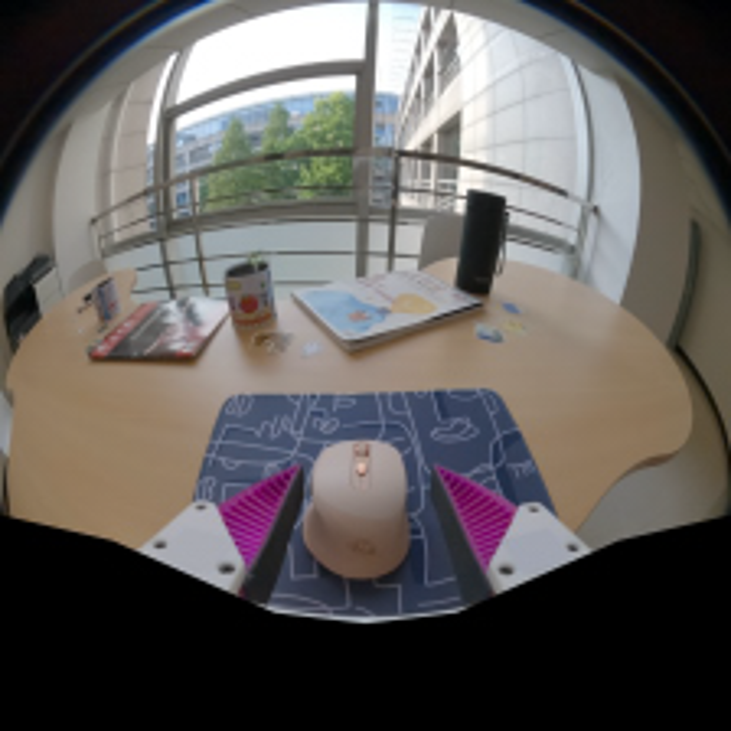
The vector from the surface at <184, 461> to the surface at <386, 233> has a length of 1.66 metres.
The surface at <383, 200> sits 1.48 metres from the camera.
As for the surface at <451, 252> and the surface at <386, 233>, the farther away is the surface at <386, 233>.
